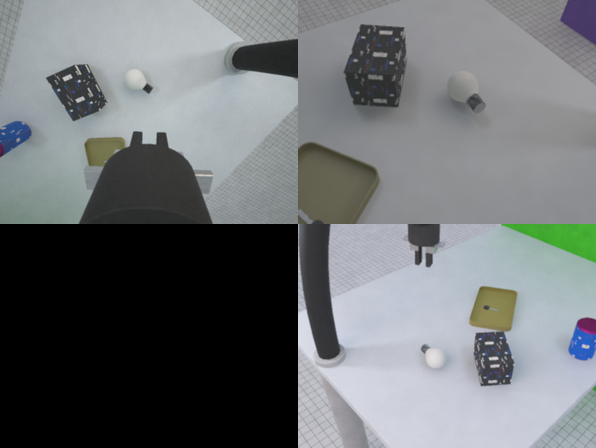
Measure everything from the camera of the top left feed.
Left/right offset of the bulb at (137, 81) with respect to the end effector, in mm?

Roughly 37 millimeters to the left.

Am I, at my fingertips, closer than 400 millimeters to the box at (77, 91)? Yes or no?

Yes

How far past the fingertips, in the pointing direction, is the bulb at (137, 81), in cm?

Around 25 centimeters to go.

